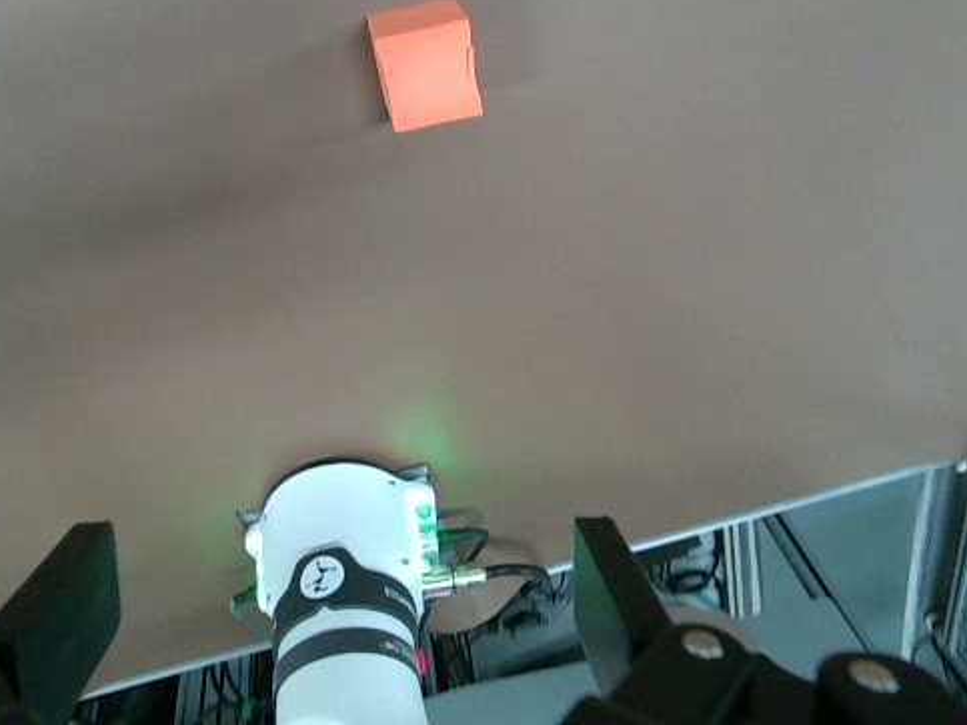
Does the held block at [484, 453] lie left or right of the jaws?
not in the image
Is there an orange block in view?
yes
